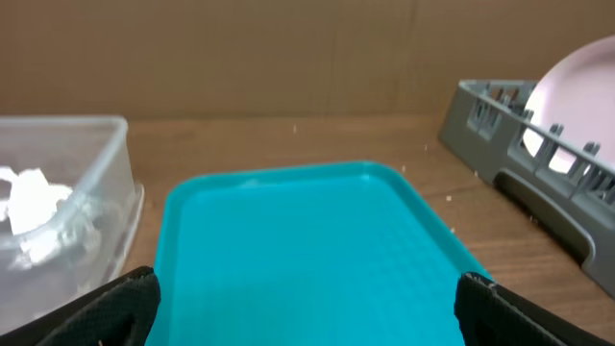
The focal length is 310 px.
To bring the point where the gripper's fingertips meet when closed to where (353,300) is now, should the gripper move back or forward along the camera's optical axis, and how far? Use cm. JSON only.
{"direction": "forward", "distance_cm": 18.3}

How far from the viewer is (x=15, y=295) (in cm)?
21.3

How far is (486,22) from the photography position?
23.90 inches

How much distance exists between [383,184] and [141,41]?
44.7 centimetres

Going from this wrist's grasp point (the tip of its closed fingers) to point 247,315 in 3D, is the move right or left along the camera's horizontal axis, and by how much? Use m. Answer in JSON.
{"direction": "left", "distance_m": 0.051}

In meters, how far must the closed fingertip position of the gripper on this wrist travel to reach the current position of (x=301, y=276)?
0.21

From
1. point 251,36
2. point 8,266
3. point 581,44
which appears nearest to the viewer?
point 8,266

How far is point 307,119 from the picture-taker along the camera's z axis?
0.61m

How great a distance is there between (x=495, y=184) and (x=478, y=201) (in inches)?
2.24

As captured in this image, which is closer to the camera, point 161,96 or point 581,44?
point 161,96

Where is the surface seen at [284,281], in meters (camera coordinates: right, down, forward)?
(-0.023, 0.100, 0.291)

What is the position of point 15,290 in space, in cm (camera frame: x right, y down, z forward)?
(-19.9, 7.9, 20.9)

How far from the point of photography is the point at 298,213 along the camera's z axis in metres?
0.37

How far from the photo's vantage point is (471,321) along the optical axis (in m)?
0.09

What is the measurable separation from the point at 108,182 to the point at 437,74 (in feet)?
2.03

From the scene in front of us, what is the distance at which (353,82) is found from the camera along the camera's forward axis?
0.62 meters

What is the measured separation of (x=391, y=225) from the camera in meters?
0.37

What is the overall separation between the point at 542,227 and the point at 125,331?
0.45 m

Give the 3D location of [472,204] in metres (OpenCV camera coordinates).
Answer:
(0.217, 0.040, 0.414)

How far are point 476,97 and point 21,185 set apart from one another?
582 millimetres

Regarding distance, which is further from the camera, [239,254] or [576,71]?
[576,71]

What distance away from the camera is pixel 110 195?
27.6cm

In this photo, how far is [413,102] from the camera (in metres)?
0.67

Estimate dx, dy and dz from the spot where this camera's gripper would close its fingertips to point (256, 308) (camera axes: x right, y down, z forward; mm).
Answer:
(-45, 80, 170)

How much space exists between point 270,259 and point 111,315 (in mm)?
244

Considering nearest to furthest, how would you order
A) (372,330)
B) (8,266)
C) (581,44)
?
1. (8,266)
2. (372,330)
3. (581,44)

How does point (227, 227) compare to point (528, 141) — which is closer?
point (227, 227)
